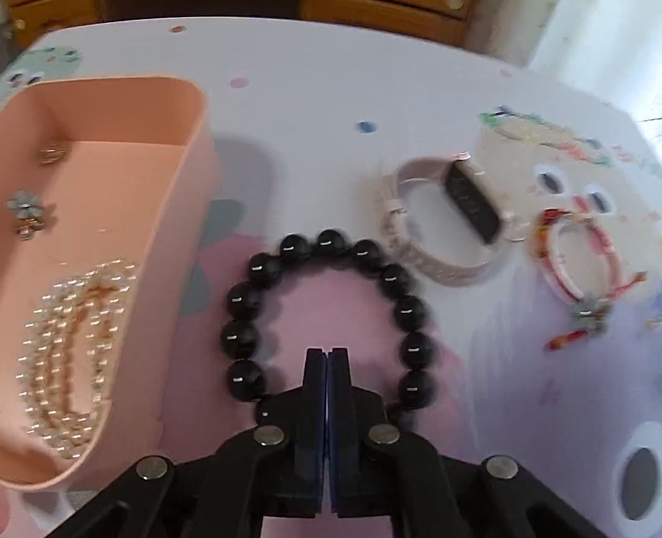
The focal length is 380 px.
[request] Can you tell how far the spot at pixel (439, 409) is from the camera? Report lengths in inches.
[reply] 5.5 in.
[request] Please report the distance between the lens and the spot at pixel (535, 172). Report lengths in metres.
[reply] 0.222 m.
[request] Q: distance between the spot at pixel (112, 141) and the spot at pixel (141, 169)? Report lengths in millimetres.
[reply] 34 mm.
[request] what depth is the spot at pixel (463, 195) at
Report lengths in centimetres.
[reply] 18.0 cm.
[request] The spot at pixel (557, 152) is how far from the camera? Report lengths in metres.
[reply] 0.240 m.
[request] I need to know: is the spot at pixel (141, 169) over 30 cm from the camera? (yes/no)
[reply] No.
